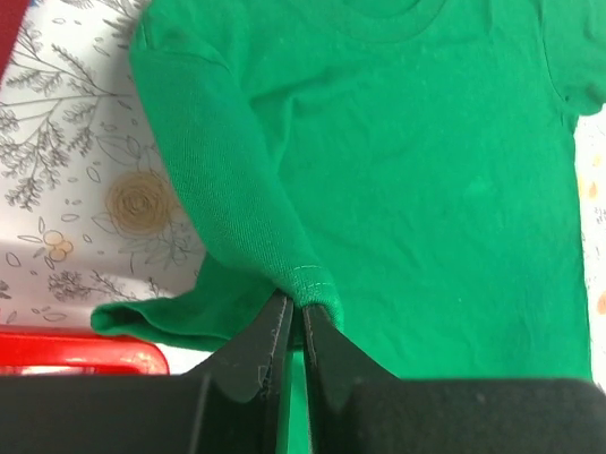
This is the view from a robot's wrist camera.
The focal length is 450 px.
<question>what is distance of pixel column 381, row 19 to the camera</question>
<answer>35.0 cm</answer>
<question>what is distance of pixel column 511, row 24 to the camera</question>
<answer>43.2 cm</answer>
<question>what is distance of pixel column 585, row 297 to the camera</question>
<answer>56.1 cm</answer>
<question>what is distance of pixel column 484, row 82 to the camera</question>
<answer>42.0 cm</answer>
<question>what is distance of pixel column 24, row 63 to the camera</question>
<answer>23.2 cm</answer>
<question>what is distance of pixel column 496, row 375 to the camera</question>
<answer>47.6 cm</answer>
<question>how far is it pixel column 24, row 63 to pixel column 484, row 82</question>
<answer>37.0 cm</answer>
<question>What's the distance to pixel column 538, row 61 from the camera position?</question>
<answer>45.9 cm</answer>
